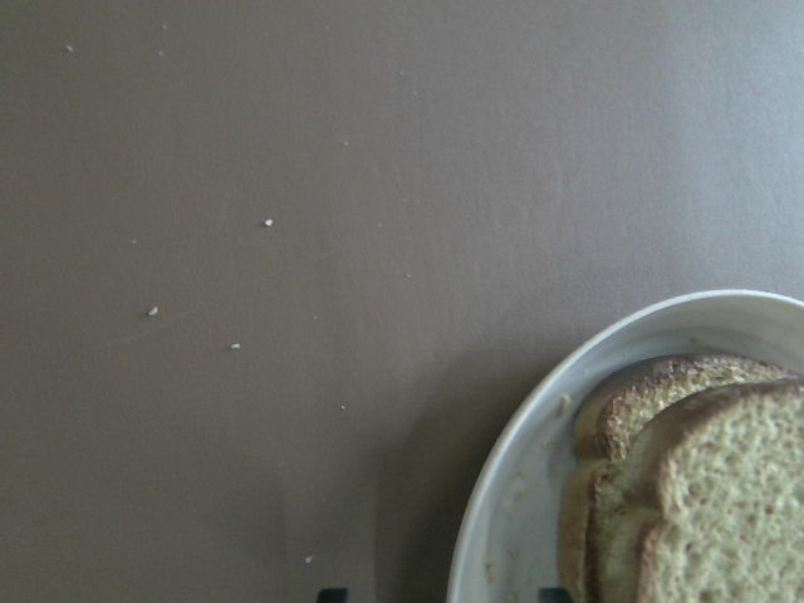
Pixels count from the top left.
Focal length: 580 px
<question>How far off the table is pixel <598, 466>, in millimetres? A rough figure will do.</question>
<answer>21</answer>
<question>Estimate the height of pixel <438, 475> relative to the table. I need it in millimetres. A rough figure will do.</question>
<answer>0</answer>
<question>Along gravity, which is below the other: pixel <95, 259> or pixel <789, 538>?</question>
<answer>pixel <95, 259></answer>
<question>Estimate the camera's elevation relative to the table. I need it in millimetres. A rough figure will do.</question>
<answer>178</answer>
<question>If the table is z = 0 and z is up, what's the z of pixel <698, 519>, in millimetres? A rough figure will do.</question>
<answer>53</answer>
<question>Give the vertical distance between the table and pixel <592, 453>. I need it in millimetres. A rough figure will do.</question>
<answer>17</answer>
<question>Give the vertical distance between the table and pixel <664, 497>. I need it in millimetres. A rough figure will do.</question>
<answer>52</answer>
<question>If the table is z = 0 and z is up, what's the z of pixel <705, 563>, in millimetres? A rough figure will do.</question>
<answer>52</answer>
